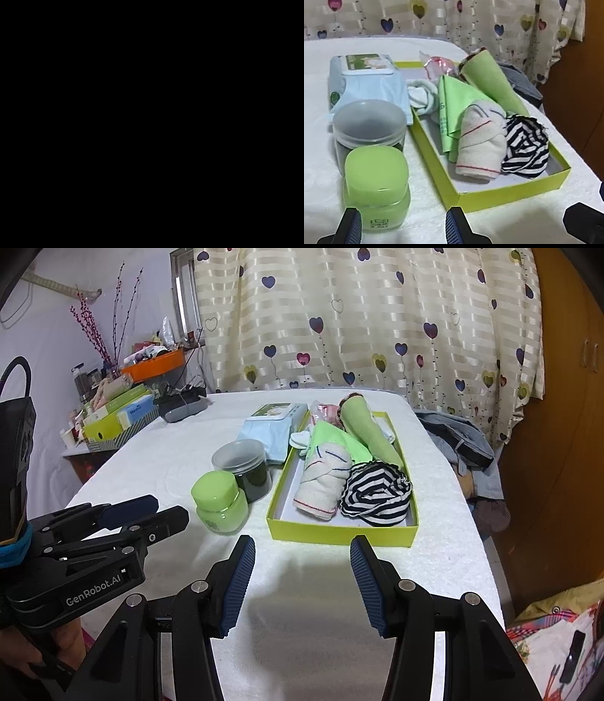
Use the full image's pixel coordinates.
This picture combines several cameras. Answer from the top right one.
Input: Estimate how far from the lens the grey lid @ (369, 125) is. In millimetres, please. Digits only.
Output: 222
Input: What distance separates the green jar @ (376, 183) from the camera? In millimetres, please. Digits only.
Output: 166
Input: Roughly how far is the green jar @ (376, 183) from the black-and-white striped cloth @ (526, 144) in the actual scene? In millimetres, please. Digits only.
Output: 188
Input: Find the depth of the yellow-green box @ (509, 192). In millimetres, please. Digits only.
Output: 235
